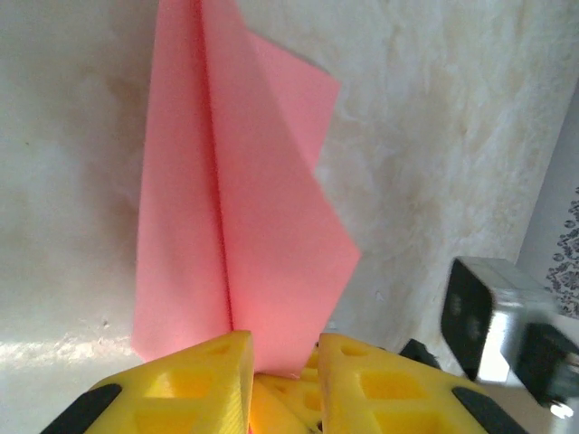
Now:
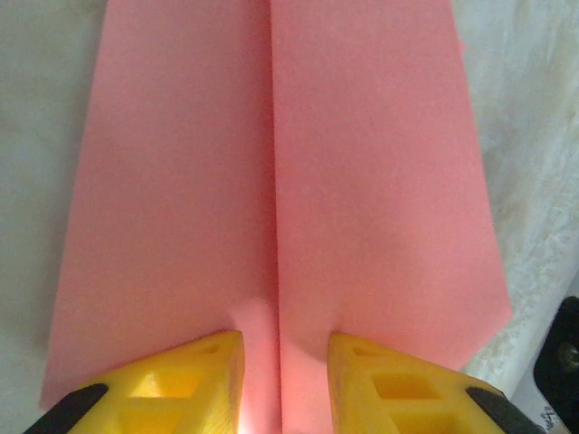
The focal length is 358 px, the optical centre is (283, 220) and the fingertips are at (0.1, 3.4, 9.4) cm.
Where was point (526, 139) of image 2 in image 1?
[423, 149]
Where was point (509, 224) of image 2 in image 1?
[425, 218]
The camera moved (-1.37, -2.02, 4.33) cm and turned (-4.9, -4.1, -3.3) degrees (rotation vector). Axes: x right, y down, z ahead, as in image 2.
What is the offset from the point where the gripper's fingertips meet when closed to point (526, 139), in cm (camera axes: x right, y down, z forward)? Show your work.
Same point in image 1: (423, 149)
Lens distortion: small
Without the rotation = (423, 149) rotated by (4.9, 4.1, 3.3) degrees = (462, 123)
Shift in x = 462 - 526 = -64 px
Pixels from centre = 462 - 283 = 179 px
Depth = (focal length × move right - pixels from centre × move ahead) / shift = (358 × (-1.37) - 179 × 4.33) / (-64) = (-490.46 - 775.07) / (-64) = -1265.53 / (-64) = 19.8 cm
Right of the camera ≈ 13.7 cm
Down from the camera ≈ -4.5 cm
From the fingertips = (right, down, depth) - fingertips = (13.7, -4.5, 19.8) - (0.1, 3.4, 9.4) = (13.6, -7.9, 10.4) cm
If I closed now, would that point be between the fingertips? no
